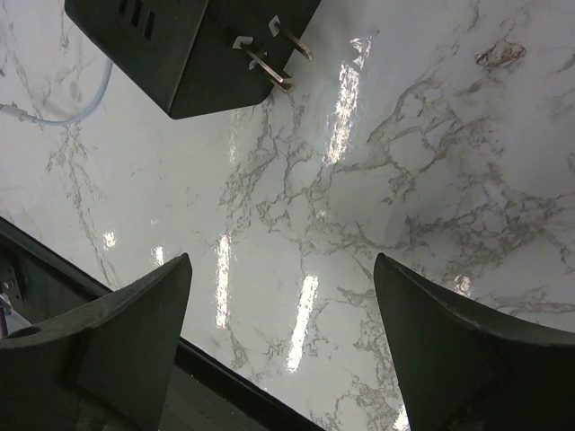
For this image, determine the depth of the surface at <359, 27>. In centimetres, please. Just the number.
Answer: 13.1
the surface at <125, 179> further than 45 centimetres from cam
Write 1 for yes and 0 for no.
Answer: 0
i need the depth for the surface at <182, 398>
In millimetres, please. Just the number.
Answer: 309
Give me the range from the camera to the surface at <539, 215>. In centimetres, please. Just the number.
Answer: 12.3
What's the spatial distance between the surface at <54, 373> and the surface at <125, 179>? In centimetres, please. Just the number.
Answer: 19.9
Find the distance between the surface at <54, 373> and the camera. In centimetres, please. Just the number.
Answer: 6.3
